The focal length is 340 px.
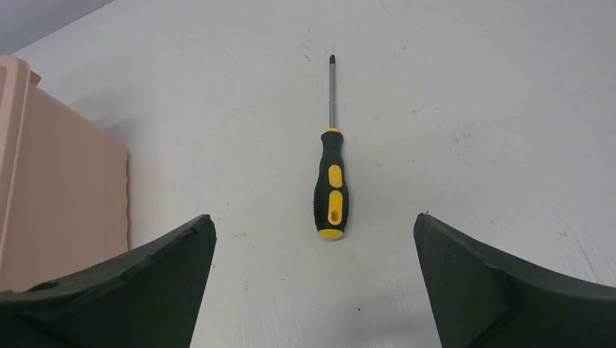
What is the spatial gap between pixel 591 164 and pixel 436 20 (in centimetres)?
19.9

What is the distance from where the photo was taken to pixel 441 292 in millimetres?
117

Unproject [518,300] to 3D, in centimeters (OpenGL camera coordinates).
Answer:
(4.6, -2.8, -7.2)

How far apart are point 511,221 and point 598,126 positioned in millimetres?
104

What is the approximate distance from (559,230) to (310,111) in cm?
24.0

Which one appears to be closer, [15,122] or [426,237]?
[426,237]

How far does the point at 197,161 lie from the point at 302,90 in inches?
5.53

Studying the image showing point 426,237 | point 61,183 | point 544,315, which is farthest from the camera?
point 61,183

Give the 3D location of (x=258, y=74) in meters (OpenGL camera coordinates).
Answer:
(-0.058, 0.116, -0.404)

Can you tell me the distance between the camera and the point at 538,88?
28.8cm

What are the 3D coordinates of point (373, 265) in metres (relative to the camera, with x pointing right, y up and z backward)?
(0.054, -0.075, -0.277)

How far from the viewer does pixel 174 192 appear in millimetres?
378

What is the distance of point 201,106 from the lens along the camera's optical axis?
0.417 meters

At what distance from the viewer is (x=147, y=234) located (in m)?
0.367

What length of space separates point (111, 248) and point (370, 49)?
1.119 ft

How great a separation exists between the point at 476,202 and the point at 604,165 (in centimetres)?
9.6

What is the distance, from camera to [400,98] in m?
0.328

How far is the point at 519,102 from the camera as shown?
288 mm

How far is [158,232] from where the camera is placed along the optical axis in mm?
363

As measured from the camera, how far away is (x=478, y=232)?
0.260m

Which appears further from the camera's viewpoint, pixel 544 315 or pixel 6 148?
pixel 6 148

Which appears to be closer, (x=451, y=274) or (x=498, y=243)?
(x=451, y=274)

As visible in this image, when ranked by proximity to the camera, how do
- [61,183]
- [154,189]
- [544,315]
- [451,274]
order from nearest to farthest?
1. [544,315]
2. [451,274]
3. [61,183]
4. [154,189]
